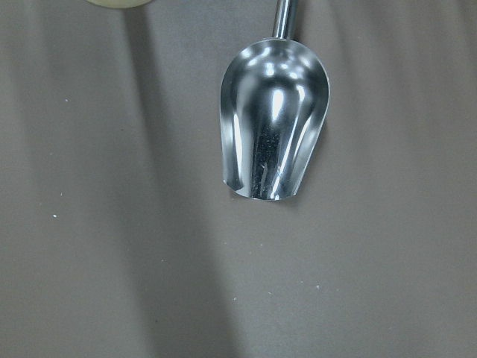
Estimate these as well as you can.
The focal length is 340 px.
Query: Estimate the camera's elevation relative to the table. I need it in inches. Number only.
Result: 13.5
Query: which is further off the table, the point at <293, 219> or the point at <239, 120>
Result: point at <239, 120>
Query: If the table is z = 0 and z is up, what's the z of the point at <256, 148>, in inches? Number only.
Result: 0.8
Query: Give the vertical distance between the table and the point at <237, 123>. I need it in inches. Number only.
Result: 1.0
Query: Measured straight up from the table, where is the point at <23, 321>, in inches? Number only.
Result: 0.0
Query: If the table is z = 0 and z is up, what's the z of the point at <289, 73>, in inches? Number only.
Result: 1.2
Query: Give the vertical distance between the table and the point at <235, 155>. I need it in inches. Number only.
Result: 0.8
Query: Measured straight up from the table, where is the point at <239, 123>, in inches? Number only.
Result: 1.0
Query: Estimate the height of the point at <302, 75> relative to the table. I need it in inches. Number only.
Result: 1.3
